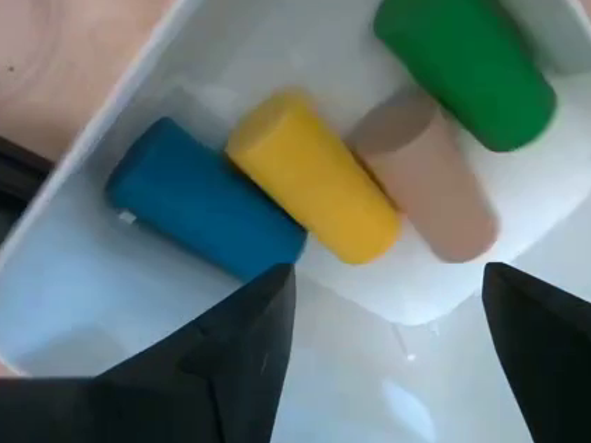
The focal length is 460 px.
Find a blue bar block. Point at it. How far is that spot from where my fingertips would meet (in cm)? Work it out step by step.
Where the fingertips would meet: pixel (386, 286), depth ≈ 11.0 cm
Blue bar block: pixel (177, 185), depth ≈ 13.7 cm
Ahead = object depth - fingertip depth = 13.7 - 11.0 = 2.7 cm
Right of the fingertips ≈ -6.0 cm
Down from the fingertips ≈ -2.5 cm
Straight-line distance = √(ahead² + right² + down²) = √(2.7² + (-6.0)² + (-2.5)²) = 7.0 cm
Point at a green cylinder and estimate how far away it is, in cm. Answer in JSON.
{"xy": [444, 25], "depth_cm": 13.0}
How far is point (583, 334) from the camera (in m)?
0.068
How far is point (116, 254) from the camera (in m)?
0.132
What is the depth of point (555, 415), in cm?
7.5
